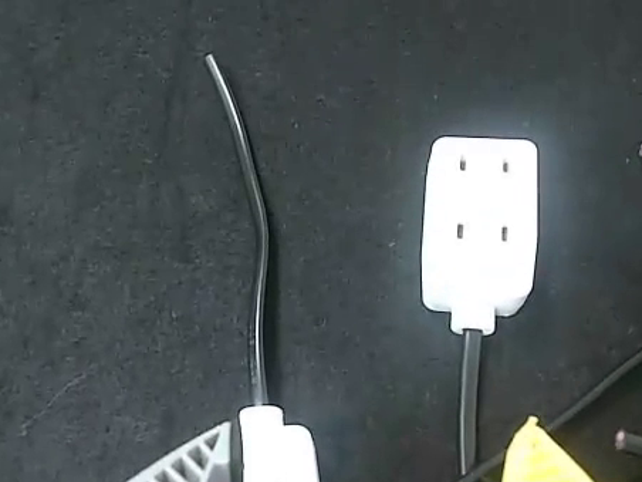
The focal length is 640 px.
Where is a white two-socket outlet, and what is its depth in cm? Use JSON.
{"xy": [479, 239], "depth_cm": 17.4}
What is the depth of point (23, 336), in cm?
19.4
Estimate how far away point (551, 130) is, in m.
0.206
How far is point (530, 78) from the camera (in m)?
0.214
